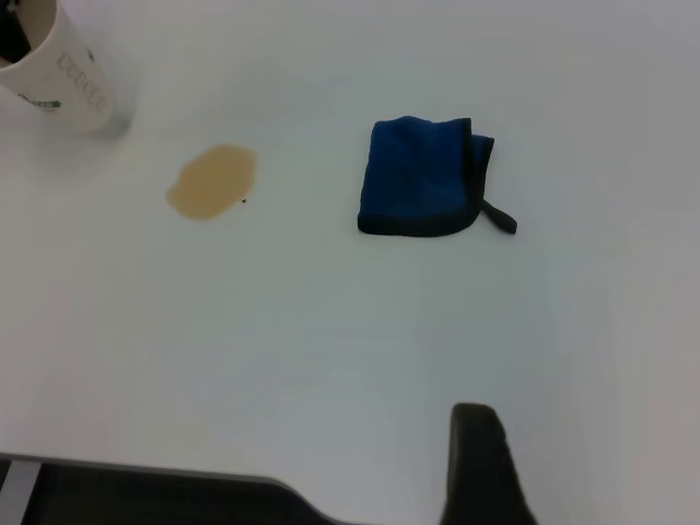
If the cup and the blue rag were packed in a box in reverse order from how the photo shows them, which side would the cup be on, right or left? Answer: right
Which side of the stain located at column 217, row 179, left or right, should a spoon go if it must sit between the stain and the blue rag in the picture? Answer: right
If the stain were nudged slightly leftward in the image, would it get farther sideways from the cup? Answer: no
If the photo were flipped upside down, which of the stain or the cup would end up nearer the top edge? Answer: the stain
